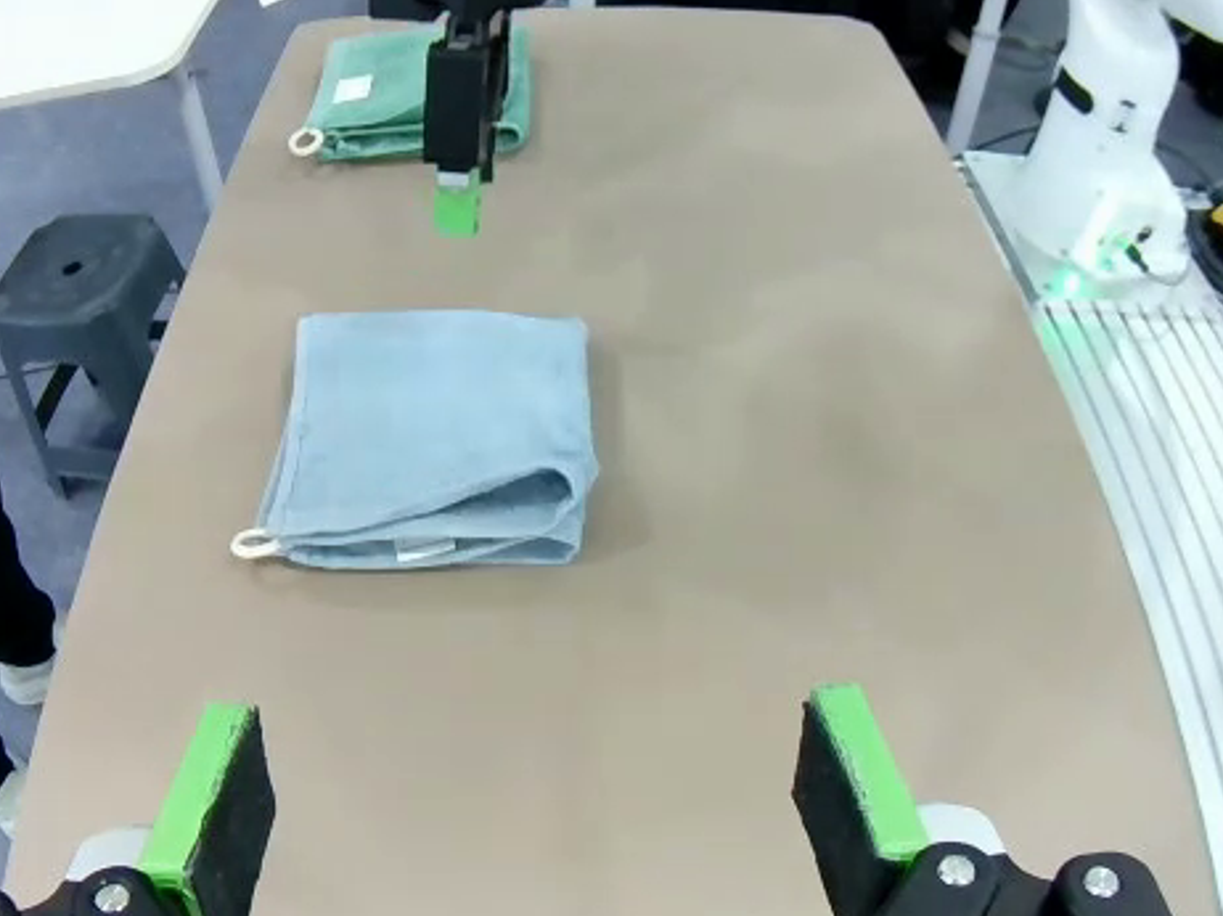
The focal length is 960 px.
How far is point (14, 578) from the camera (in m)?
1.133
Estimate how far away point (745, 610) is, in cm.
47.7
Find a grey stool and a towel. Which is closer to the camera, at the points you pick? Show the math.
Grey stool: pixel (72, 305), depth ~ 133.1 cm
Towel: pixel (438, 440), depth ~ 55.1 cm
Compare the depths: 55.1 < 133.1
Closer: towel
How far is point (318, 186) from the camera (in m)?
0.720
